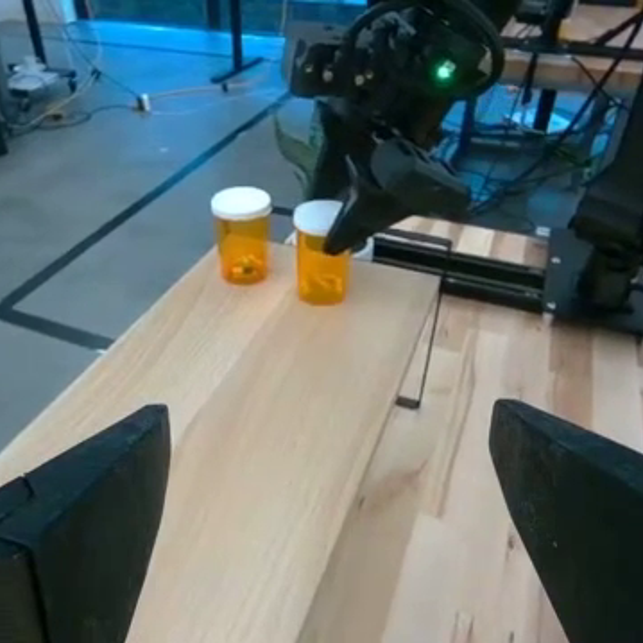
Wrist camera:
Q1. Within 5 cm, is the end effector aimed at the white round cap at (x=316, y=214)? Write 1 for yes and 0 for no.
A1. 1

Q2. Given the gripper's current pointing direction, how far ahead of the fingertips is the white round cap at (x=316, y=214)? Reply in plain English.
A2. 32.5 cm or so.

